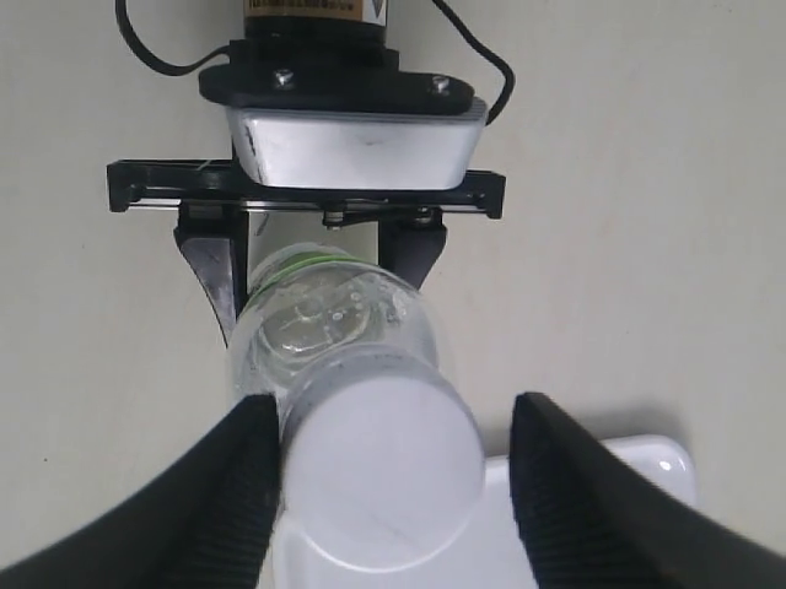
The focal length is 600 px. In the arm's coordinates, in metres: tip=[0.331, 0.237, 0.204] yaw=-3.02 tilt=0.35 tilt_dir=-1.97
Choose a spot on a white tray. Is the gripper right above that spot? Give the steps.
White tray: at (486, 555)
Where the gripper would land: (399, 438)
Offset right in the picture: about 0.104 m
Offset up in the picture: about -0.151 m
Picture right, in the arm's axes = (cos(yaw), sin(yaw)) = (cos(-3.02), sin(-3.02)) = (-0.993, -0.121)
Picture up, in the arm's axes = (-sin(yaw), cos(yaw)) = (0.121, -0.993)
Move = offset right * picture right + offset up * picture up = 0.104 * (-0.993, -0.121) + (-0.151) * (0.121, -0.993) = (-0.122, 0.137) m
Goal = tip + move = (0.331, 0.237) + (-0.122, 0.137) = (0.209, 0.374) m
Length of the move = sqrt((-0.122)^2 + 0.137^2) = 0.183 m
Lined up (within 0.02 m)? 0.183 >= 0.02, so no
